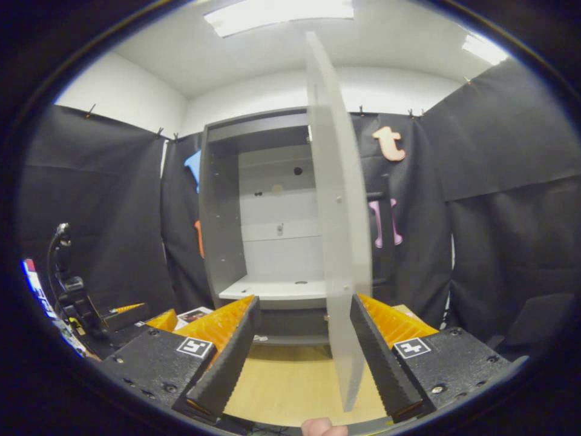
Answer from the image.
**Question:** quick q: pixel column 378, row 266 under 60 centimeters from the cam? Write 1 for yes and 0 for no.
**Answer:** 0

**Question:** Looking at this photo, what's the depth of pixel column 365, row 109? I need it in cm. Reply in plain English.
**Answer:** Approximately 110.6 centimeters.

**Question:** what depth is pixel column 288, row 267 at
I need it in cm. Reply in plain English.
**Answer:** Around 80.5 centimeters.

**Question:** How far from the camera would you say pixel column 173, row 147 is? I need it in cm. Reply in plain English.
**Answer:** It's roughly 119.7 centimeters from the lens.

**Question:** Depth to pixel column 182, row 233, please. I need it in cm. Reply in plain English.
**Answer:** Around 110.6 centimeters.

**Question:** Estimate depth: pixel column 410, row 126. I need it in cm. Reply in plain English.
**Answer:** About 102.1 centimeters.

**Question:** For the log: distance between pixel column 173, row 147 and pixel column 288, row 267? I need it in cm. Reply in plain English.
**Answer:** It comes to 129.1 centimeters.

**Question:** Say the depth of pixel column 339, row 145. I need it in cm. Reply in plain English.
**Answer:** Estimated at 15.1 centimeters.

